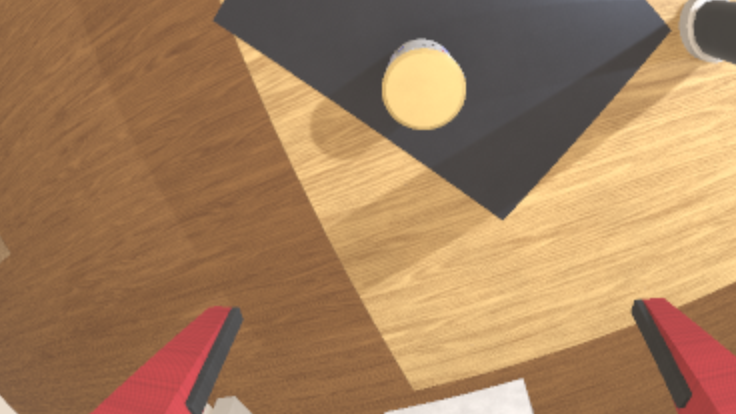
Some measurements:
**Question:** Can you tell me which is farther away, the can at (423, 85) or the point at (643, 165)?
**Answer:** point at (643, 165)

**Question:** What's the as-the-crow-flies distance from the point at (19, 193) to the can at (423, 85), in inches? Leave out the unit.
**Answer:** 89.6

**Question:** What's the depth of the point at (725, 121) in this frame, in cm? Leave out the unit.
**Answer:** 43.1

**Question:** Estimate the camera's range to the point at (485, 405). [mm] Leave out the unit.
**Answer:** 1879

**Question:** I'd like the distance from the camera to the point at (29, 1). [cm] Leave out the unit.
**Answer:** 127.8

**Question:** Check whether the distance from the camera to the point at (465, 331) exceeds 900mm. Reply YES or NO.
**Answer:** NO.

